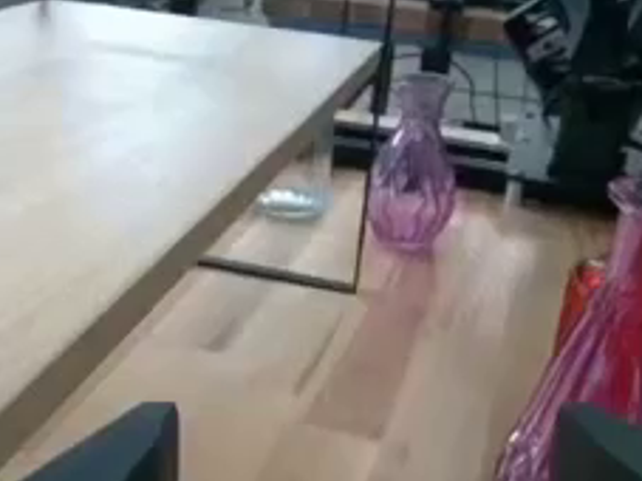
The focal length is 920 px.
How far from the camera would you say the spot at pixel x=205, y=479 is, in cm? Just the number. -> 36.9
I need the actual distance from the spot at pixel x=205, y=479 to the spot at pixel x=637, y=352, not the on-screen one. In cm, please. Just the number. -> 17.7
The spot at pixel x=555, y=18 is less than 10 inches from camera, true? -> no
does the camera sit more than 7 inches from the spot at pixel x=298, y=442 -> yes
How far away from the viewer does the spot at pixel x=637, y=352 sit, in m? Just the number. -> 0.298
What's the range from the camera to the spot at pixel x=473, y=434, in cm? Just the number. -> 41.7
